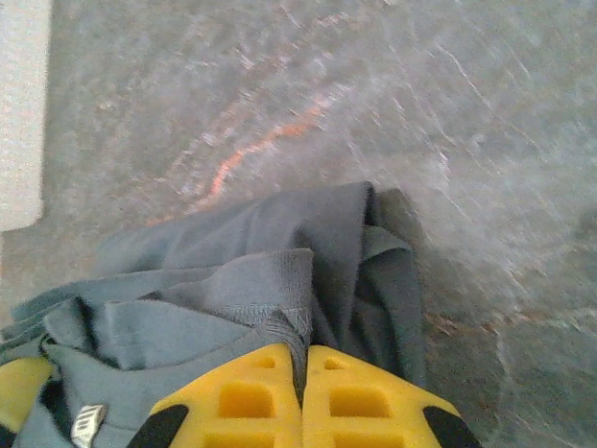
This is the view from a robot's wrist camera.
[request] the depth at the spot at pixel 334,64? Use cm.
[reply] 16.6
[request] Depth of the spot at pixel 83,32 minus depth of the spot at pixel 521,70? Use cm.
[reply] 23.3
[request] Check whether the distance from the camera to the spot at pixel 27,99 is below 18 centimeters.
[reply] no
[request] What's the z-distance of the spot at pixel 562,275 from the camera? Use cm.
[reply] 10.9
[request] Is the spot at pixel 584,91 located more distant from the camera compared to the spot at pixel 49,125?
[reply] no
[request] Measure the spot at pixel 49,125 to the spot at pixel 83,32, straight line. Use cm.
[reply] 11.0
